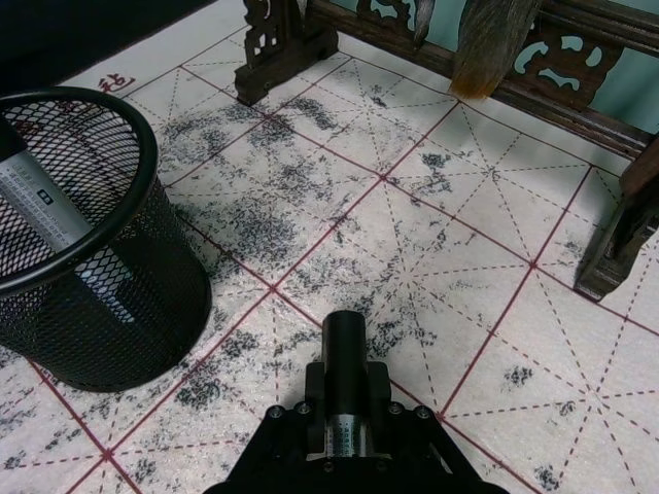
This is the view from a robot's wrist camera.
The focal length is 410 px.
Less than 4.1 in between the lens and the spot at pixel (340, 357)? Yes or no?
No.
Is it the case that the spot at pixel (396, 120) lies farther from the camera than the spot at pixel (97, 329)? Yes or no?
Yes.
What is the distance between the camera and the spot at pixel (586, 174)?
Roughly 10.1 in.
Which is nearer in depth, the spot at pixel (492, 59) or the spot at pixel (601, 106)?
The spot at pixel (492, 59).
